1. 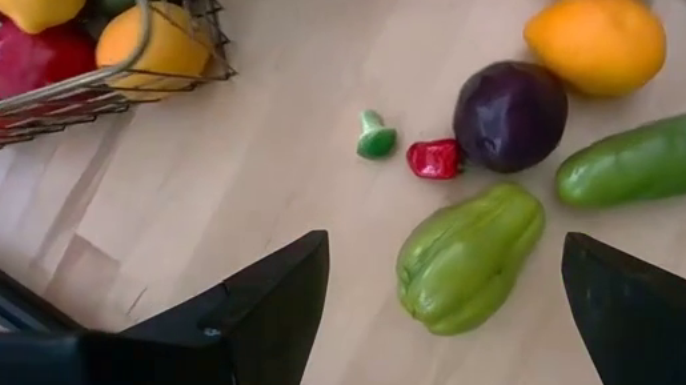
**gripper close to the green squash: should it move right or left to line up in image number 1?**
Right.

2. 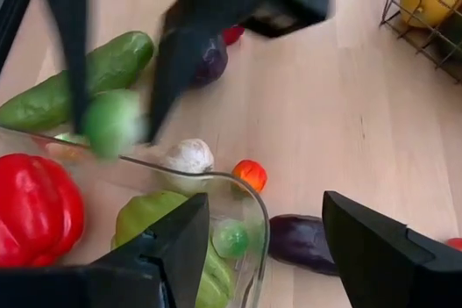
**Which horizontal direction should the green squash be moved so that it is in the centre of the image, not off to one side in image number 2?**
Right.

